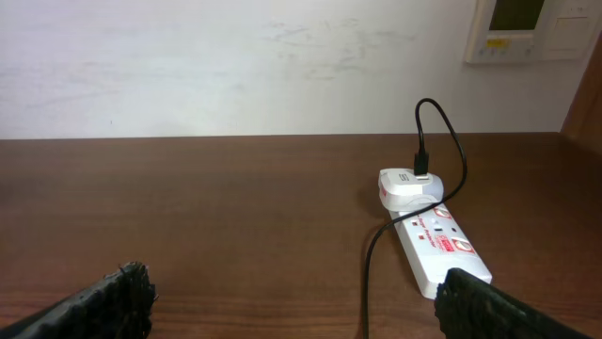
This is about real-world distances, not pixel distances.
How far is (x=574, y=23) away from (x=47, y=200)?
35.03 inches

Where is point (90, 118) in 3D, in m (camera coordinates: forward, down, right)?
(0.603, -0.100, -0.413)

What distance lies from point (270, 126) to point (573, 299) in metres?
0.503

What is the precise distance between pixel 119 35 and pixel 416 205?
0.559 metres

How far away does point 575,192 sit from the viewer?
43.7 cm

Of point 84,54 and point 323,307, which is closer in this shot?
point 323,307

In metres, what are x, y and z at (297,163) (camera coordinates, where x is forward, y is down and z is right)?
(0.523, -0.008, -0.001)

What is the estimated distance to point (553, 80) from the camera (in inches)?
22.60

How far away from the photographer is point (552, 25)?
0.521m

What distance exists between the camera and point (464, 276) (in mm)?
84

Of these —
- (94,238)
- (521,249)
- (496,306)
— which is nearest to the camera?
(496,306)

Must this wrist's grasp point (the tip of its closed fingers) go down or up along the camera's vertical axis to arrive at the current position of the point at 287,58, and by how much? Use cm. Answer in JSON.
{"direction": "up", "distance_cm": 23.4}

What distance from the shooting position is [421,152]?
0.356m

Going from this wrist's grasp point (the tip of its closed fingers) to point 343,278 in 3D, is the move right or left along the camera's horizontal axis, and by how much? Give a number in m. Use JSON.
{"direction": "right", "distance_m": 0.046}

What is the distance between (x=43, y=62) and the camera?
55.2 cm

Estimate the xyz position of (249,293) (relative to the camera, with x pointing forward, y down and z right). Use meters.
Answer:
(0.294, 0.120, -0.047)

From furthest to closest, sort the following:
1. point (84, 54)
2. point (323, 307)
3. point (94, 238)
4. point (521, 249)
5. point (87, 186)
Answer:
1. point (84, 54)
2. point (87, 186)
3. point (94, 238)
4. point (521, 249)
5. point (323, 307)

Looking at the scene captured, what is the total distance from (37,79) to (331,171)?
1.879ft

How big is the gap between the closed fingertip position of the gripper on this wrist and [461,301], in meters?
0.047

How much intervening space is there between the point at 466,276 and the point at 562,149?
65.3 cm

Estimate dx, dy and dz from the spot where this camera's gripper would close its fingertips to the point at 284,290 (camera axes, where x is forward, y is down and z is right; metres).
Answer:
(0.202, 0.084, -0.013)

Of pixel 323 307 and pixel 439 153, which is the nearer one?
pixel 323 307

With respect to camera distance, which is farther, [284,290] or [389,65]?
[389,65]

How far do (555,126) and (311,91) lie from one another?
0.507 m

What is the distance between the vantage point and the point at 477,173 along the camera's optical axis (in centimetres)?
48.8

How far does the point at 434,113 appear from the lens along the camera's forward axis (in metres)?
0.607

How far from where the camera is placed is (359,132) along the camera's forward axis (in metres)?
0.627
